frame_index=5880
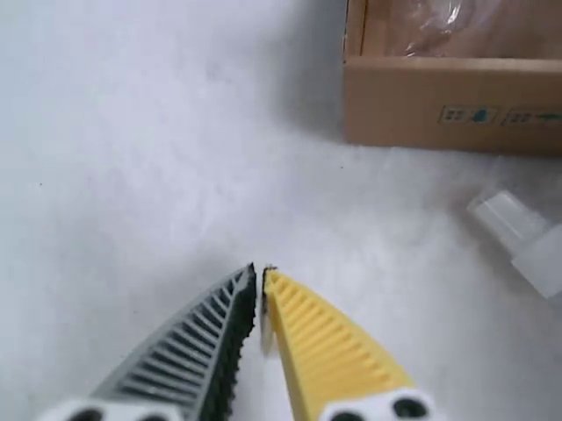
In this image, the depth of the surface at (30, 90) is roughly 0.228 m.
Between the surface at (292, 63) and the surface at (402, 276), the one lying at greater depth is the surface at (292, 63).
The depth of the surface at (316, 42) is 0.198 m.
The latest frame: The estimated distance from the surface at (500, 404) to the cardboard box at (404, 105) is 0.108 m.
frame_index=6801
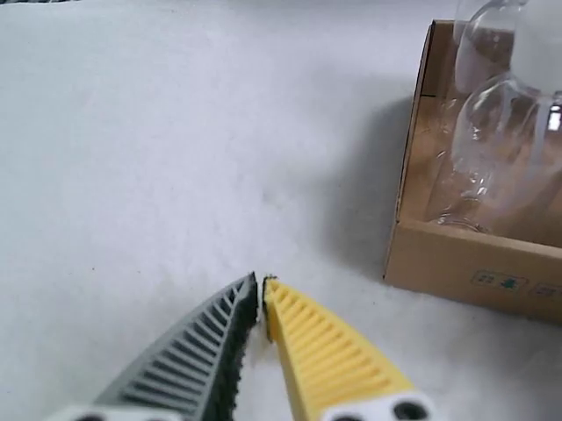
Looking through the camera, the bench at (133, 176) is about 0.249 m away.
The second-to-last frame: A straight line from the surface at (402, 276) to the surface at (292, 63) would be 0.115 m long.
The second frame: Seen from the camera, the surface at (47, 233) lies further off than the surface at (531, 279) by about 0.077 m.
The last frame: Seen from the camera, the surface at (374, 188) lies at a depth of 0.221 m.
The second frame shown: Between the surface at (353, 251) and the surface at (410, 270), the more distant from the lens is the surface at (353, 251).
